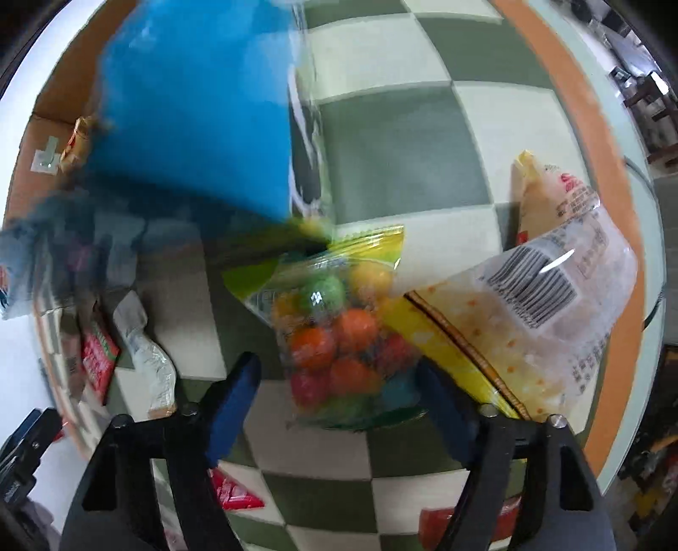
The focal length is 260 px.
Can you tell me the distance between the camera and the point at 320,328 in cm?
11.3

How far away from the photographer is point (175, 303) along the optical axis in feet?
0.508

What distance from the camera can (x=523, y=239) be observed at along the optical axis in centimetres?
9.9

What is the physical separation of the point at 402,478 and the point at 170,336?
18.3 centimetres

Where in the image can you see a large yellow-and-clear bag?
(543, 305)

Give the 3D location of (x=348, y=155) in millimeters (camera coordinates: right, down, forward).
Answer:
(8, -69, 122)

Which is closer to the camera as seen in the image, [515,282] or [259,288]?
[515,282]

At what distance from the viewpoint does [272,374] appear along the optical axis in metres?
0.143

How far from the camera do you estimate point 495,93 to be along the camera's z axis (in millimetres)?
98

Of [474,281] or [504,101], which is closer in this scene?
[474,281]

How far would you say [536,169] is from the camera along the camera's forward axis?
3.52 inches

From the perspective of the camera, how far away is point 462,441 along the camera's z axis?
0.066 metres

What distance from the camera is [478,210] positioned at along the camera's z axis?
11.1cm

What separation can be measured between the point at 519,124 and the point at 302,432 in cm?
22.2

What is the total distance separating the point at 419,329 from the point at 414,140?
9.6 centimetres

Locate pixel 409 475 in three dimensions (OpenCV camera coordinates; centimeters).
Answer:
(4.8, 11.6, 13.2)

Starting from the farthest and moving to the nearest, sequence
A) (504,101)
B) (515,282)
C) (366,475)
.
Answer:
(366,475), (504,101), (515,282)

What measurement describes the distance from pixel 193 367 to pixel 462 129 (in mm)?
217
